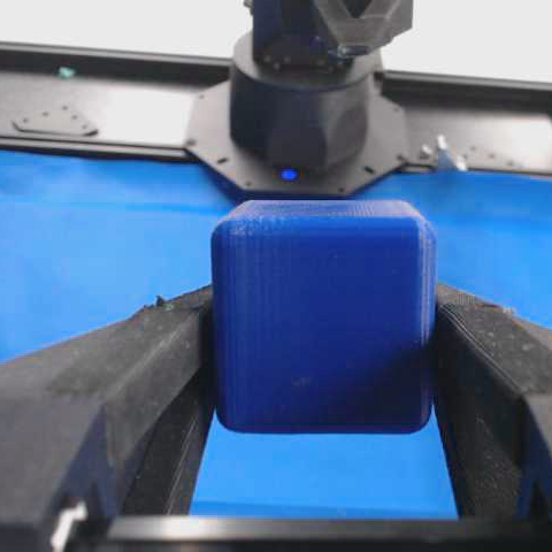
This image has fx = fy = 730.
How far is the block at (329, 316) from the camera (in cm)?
13.7
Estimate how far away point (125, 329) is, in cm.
12.5
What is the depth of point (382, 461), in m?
0.452
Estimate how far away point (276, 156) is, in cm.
61.8
